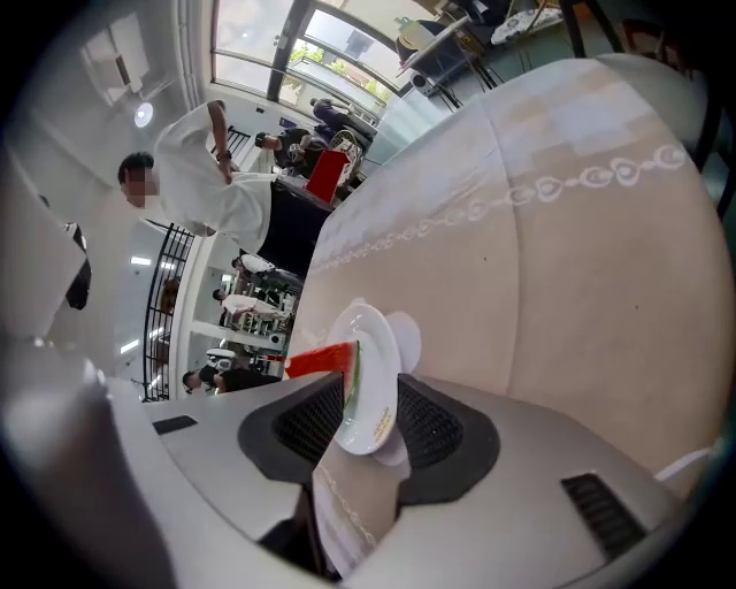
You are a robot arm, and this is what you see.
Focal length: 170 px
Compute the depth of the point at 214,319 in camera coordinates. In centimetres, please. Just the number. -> 361.6
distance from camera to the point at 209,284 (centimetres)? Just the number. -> 371.5
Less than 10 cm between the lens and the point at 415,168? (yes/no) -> No
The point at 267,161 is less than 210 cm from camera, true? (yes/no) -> No
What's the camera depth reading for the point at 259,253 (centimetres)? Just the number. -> 70.1
